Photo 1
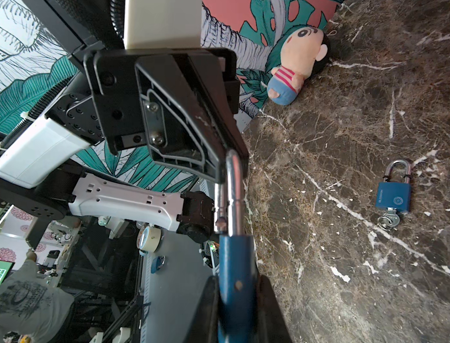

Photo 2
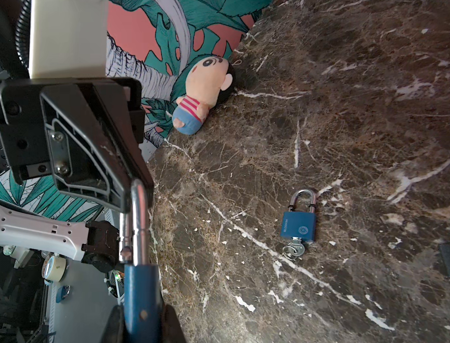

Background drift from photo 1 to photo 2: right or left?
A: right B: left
B
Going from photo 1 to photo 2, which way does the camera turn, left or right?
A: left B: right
B
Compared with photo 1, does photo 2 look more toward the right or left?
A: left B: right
B
